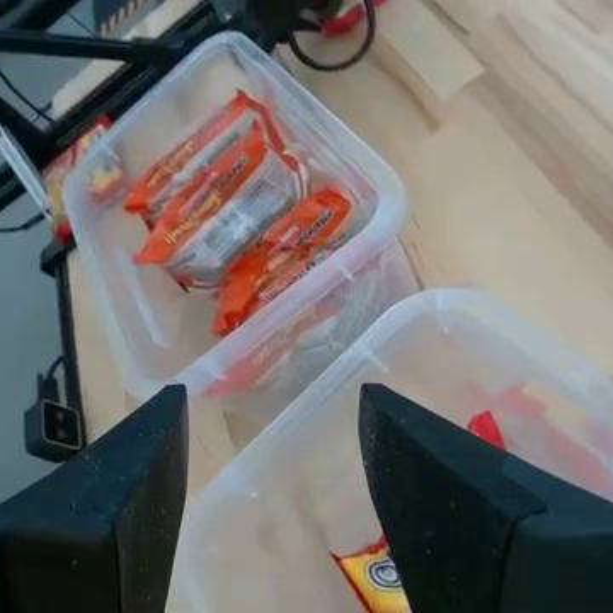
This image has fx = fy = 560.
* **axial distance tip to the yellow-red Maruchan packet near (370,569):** 15 centimetres.
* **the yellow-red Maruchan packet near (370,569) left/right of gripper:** Right.
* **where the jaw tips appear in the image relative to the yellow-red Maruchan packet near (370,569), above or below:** Above.
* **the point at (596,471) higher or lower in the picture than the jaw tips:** Lower.
